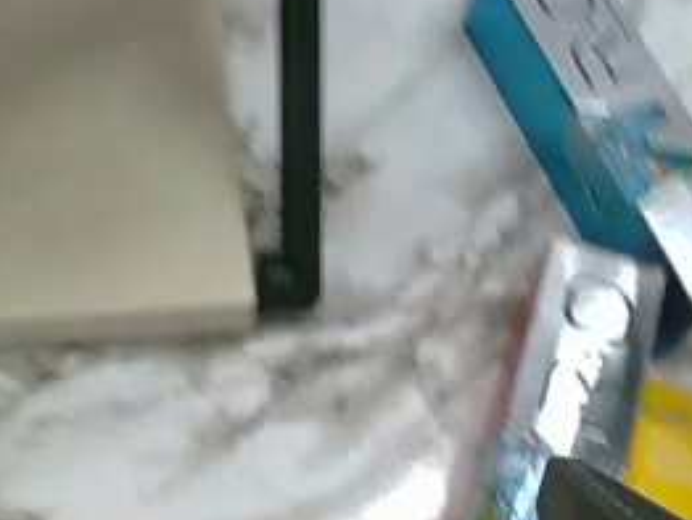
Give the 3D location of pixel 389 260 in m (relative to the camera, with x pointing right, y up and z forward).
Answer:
(0.018, -0.001, 0.433)

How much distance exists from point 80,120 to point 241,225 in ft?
0.256

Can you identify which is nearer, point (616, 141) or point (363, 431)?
point (363, 431)

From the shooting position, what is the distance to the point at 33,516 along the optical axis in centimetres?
35.7

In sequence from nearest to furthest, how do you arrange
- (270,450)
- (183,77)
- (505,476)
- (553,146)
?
(505,476)
(270,450)
(183,77)
(553,146)

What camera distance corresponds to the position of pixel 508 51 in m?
0.471

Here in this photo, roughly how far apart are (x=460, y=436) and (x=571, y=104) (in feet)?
0.479

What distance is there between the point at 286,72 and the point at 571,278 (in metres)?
0.130

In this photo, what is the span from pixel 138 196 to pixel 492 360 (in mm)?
154

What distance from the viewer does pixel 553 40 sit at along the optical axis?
1.484 ft

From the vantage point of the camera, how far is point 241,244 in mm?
391

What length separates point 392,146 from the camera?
0.461 m

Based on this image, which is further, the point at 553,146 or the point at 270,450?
the point at 553,146

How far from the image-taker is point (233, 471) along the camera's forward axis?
0.377m

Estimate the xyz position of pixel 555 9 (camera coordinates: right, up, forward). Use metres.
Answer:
(0.090, 0.107, 0.461)

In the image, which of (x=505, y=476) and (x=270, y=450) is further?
(x=270, y=450)

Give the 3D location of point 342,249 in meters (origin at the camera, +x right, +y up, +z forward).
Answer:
(-0.002, 0.004, 0.431)

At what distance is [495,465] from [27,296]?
0.577ft

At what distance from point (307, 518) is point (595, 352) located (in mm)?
121

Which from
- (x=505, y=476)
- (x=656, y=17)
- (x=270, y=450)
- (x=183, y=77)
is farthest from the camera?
(x=656, y=17)

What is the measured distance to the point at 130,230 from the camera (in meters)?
0.386

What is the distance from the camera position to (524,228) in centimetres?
45.1

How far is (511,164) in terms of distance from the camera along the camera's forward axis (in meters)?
0.467
